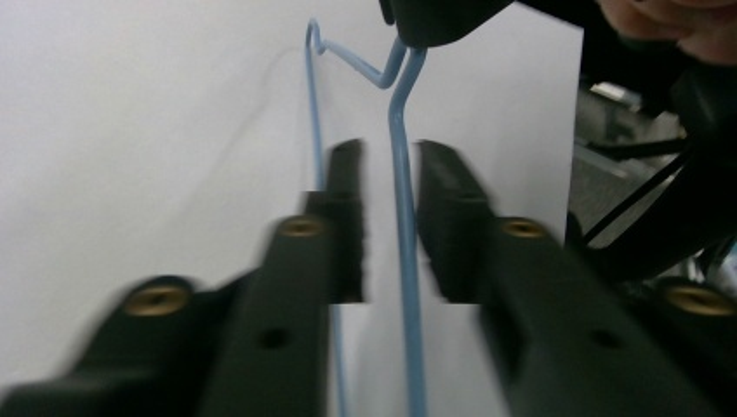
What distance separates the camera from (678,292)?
0.066 m

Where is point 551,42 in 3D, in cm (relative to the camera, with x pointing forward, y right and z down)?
(38.1, 18.6, -16.9)

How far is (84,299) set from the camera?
0.176m

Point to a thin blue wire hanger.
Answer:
(400, 183)

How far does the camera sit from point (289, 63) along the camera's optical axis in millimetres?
285

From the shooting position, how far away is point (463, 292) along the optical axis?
0.088 metres

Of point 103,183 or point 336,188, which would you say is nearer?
point 336,188

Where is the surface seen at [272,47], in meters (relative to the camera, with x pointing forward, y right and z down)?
(0.290, -0.075, -0.124)

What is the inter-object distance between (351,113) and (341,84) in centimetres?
3.0

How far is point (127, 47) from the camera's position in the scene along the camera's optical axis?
0.258 meters

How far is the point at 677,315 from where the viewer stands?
0.060 m

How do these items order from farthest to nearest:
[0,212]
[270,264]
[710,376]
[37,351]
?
1. [0,212]
2. [37,351]
3. [270,264]
4. [710,376]

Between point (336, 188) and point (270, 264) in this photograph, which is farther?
point (336, 188)

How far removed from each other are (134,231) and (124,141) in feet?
0.203

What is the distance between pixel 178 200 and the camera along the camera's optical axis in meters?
0.211

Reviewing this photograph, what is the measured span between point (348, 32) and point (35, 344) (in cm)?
29.1

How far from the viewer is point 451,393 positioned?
19.1 cm

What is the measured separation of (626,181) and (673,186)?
3.696 feet
